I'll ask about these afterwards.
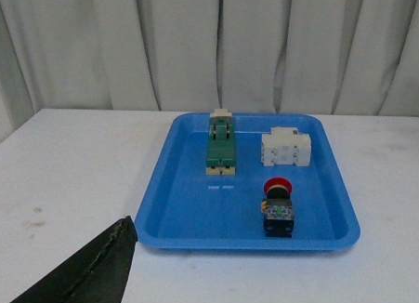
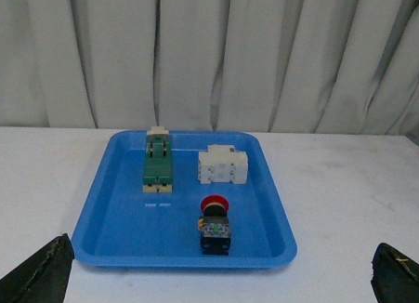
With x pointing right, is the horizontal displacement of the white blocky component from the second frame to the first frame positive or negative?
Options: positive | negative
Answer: positive
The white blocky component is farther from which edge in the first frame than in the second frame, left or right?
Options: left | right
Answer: left
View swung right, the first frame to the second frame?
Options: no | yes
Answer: yes
